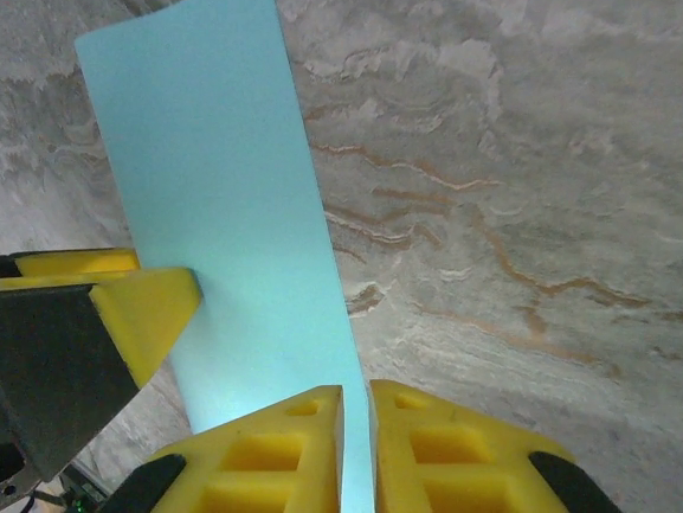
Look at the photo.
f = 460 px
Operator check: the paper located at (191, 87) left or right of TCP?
left
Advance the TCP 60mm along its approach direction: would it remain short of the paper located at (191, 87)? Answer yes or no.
Yes.
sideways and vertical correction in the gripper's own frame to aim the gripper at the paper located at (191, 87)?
56mm left, 49mm up.
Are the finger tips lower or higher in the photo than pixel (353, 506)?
Higher.
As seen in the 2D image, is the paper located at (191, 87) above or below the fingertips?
Above.
